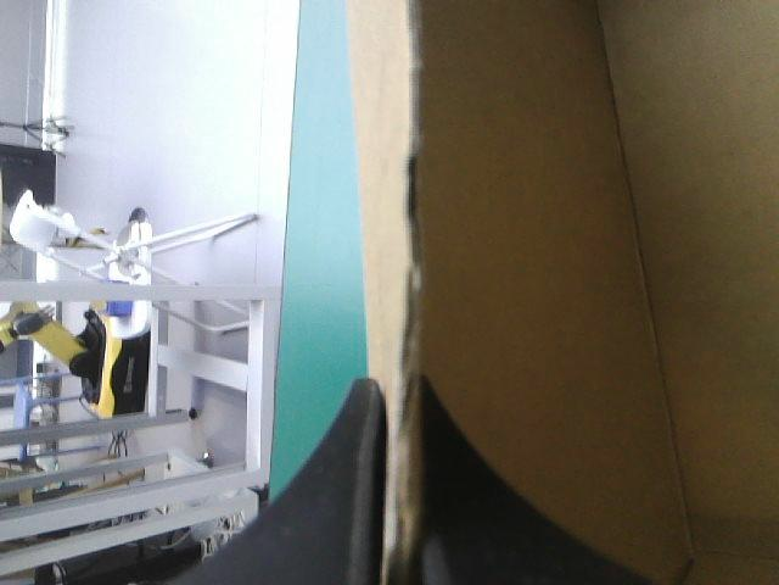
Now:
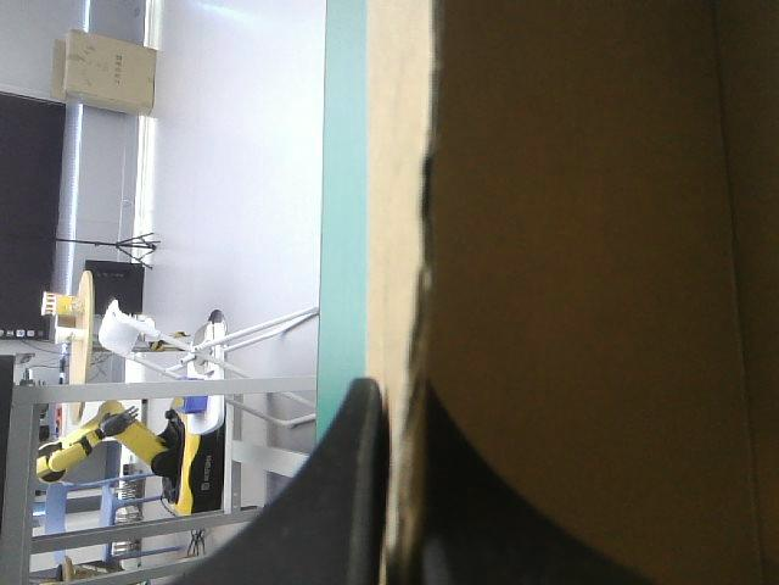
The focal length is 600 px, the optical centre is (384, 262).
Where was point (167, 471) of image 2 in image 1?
[86, 372]
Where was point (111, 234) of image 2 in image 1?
[17, 114]
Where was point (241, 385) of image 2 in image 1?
[170, 292]
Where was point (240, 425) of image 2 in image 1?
[166, 330]
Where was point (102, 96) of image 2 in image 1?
out of view
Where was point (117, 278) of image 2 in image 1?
[25, 164]
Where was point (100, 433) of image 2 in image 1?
[13, 332]
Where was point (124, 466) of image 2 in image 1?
[38, 364]
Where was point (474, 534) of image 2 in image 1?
on the gripper
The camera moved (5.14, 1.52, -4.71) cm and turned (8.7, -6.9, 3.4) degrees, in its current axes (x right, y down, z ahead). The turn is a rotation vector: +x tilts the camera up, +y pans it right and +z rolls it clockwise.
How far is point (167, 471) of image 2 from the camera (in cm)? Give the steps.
Match in image 1: (86, 372)
Lens distortion: small
Corrected for the turn = (86, 372) rotated by (-8.7, 6.9, -3.4) degrees = (171, 477)
Disparity in y = 477 - 471 = 6 px, too small to triangulate
Depth: about 356.3 cm
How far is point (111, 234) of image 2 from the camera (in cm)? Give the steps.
Match in image 1: (17, 114)
Lens distortion: small
Corrected for the turn = (17, 114) rotated by (-8.7, 6.9, -3.4) degrees = (112, 232)
Disparity in y = 232 - 234 = -2 px, too small to triangulate
Depth: about 567.3 cm
